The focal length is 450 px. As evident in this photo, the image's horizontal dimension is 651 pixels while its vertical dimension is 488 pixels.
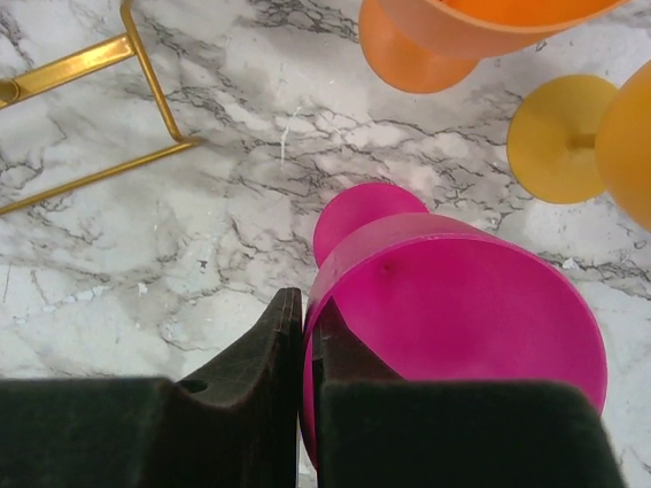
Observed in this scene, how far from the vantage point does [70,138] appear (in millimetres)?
285

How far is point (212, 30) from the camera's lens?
26.6cm

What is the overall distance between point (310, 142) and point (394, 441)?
0.847 feet

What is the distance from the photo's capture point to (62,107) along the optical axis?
11.04 inches

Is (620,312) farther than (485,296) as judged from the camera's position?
Yes

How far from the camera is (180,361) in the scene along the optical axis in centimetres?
31.4

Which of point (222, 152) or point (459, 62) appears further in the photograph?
point (222, 152)

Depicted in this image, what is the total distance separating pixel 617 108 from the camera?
156mm

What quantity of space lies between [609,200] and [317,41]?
0.202 metres

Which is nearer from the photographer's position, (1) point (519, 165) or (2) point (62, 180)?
(1) point (519, 165)

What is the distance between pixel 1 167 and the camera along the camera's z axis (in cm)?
29.1

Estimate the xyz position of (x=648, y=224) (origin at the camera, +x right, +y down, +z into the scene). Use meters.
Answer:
(0.113, -0.007, 0.155)

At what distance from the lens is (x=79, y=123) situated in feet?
0.925

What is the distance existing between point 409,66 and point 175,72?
0.463ft

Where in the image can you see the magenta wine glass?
(448,297)

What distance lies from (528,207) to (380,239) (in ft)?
0.623

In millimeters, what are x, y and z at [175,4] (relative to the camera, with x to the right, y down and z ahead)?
(-89, -142, 264)

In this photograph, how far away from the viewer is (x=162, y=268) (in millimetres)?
300
